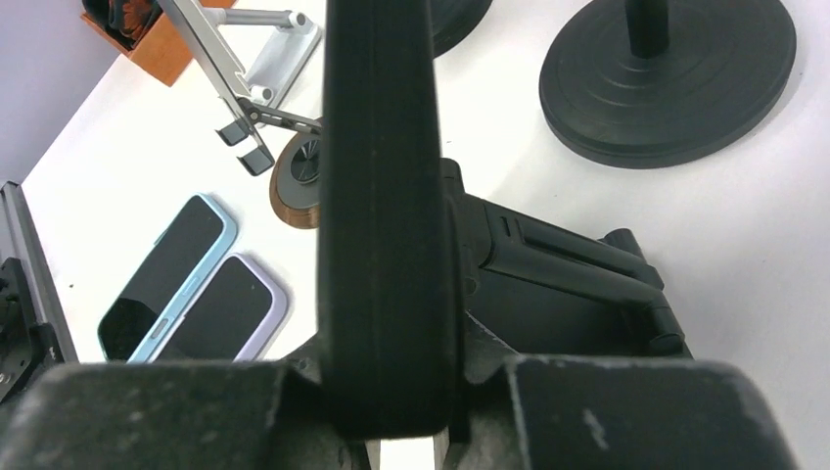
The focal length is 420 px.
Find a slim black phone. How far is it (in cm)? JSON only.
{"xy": [382, 195], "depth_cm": 6.5}
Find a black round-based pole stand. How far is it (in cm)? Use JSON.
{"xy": [666, 68], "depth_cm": 20.2}
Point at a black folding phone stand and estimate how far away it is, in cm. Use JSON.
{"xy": [563, 264], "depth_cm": 14.0}
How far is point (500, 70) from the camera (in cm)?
27.0
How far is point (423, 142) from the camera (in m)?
0.068
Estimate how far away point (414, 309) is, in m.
0.060
